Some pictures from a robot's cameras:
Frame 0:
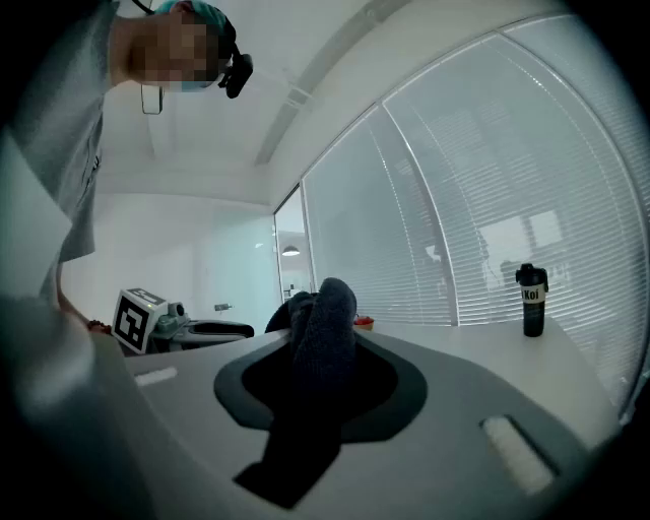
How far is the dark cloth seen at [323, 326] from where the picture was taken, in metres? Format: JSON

{"result_m": 0.080}

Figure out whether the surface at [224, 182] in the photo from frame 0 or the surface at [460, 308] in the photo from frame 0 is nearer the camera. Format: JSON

{"result": "surface at [460, 308] in the photo from frame 0"}

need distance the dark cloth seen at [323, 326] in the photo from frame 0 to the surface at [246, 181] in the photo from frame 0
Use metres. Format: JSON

{"result_m": 2.804}

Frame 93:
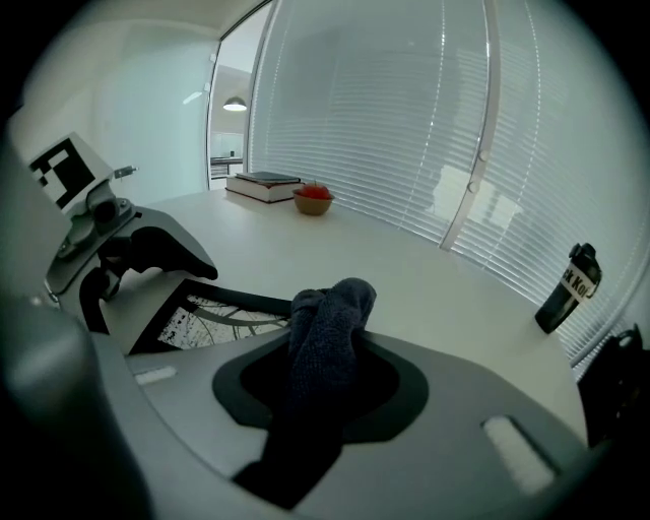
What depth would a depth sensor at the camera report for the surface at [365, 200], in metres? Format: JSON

{"result_m": 0.540}

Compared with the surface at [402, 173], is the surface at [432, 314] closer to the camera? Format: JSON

{"result": true}

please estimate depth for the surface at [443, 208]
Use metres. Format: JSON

{"result_m": 0.397}

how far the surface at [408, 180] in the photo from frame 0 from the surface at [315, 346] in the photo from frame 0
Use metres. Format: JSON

{"result_m": 0.949}

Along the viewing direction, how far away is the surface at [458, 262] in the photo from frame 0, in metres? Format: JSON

{"result_m": 0.565}

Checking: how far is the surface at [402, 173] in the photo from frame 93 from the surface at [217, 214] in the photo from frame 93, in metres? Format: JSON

{"result_m": 0.548}

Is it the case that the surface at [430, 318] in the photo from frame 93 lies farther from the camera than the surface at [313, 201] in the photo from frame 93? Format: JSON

{"result": false}

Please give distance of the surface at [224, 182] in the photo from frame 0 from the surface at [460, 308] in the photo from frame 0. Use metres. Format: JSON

{"result_m": 2.974}

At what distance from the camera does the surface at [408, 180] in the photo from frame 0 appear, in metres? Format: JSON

{"result_m": 0.749}

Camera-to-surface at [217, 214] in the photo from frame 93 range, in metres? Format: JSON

{"result_m": 0.318}

